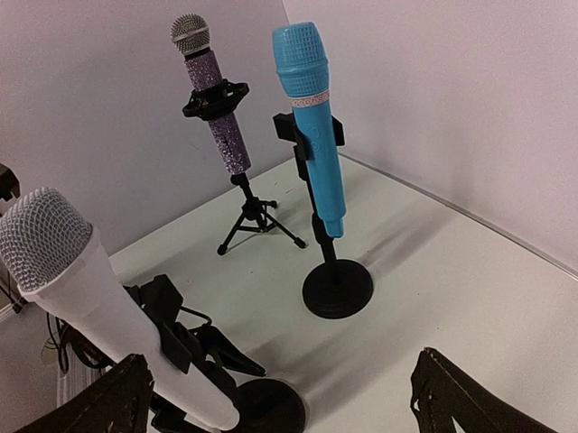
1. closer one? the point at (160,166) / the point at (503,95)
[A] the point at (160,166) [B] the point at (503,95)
B
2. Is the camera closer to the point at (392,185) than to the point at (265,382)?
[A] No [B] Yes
A
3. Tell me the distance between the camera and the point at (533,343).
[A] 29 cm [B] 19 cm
A
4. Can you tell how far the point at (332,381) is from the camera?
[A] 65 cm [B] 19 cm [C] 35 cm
C
